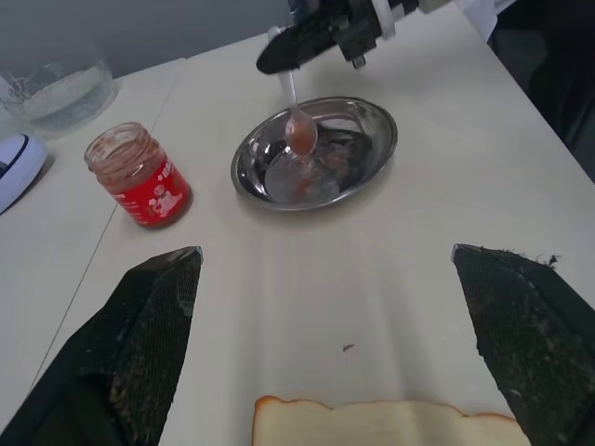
Please compare the jam jar seen at (131, 164) and the slice seen at (300, 422) and say which is nearer to the camera. the slice
3.2 cm of clearance, enough for the jam jar seen at (131, 164)? no
Give an estimate of the overall length of the jam jar seen at (131, 164). around 9.0 cm
